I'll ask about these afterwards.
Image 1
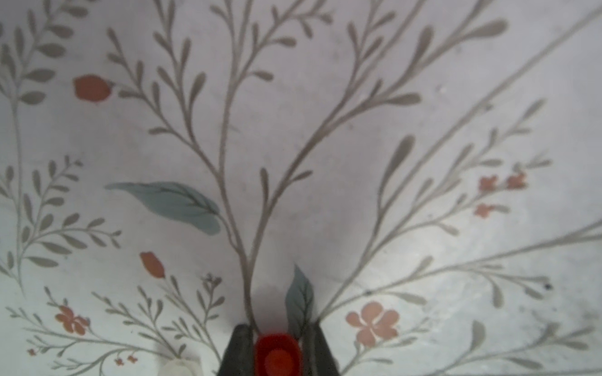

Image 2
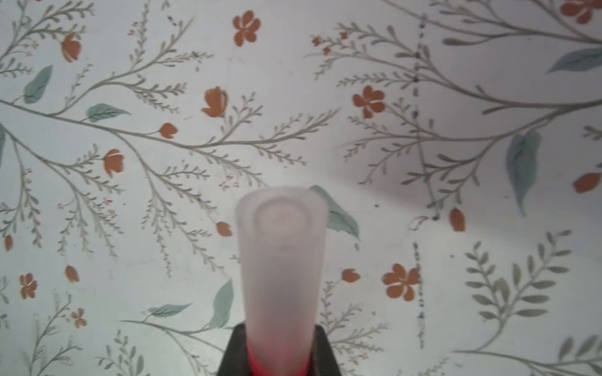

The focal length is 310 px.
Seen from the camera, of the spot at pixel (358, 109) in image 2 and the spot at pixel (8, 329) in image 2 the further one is the spot at pixel (8, 329) in image 2.
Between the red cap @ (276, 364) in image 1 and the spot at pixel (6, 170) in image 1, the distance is 0.092 metres.
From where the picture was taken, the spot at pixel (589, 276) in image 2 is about 0.136 metres away.
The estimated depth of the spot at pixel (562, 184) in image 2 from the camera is 0.135 metres.
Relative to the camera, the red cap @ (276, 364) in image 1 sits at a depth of 0.080 metres.
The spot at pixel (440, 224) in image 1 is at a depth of 0.077 metres.
